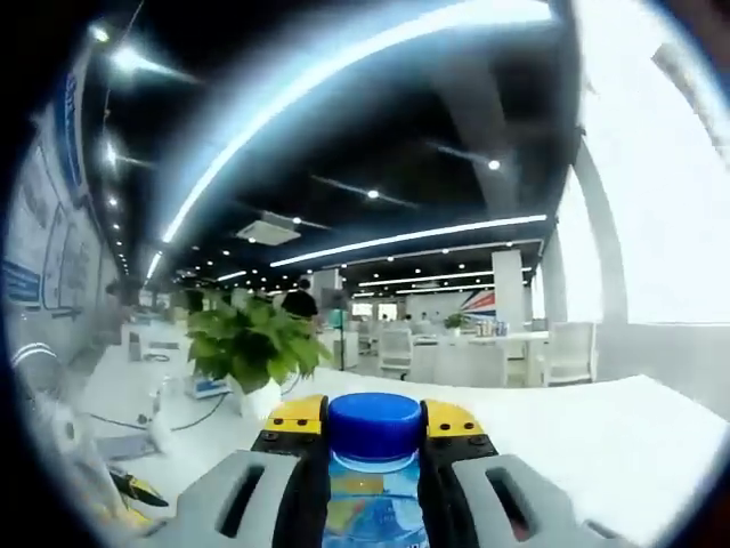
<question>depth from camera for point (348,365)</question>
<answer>4.172 m</answer>
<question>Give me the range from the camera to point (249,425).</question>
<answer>0.459 m</answer>
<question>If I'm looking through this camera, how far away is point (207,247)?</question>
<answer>4.230 m</answer>
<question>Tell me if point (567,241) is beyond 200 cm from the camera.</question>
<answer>yes</answer>
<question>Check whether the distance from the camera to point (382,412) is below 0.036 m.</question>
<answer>no</answer>
